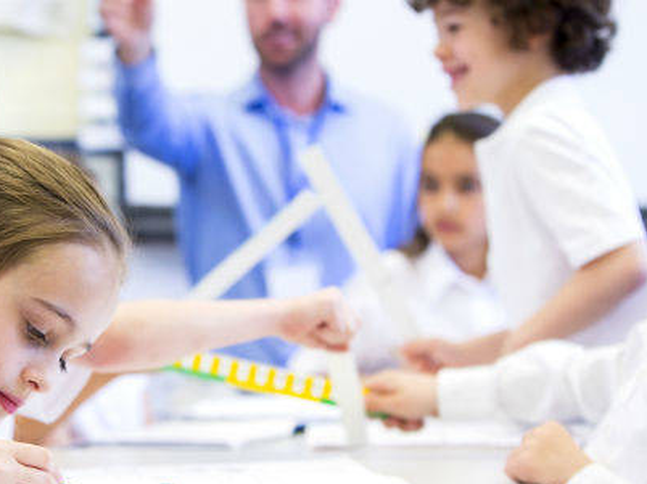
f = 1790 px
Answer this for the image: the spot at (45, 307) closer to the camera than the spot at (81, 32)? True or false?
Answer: True
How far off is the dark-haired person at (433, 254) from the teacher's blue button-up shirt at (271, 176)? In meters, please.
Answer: Taking depth into account, the teacher's blue button-up shirt at (271, 176) and the dark-haired person at (433, 254) are 0.32 m apart.
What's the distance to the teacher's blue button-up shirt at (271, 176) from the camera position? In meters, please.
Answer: The distance between the lens and the teacher's blue button-up shirt at (271, 176) is 2.96 m.
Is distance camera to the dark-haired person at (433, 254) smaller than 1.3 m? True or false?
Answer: False
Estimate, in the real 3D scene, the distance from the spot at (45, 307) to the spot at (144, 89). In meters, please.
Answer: Measured in 3D, the distance from the spot at (45, 307) to the spot at (144, 89) is 1.57 m.
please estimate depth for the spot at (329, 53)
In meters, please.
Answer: The estimated depth of the spot at (329, 53) from the camera is 2.97 m.
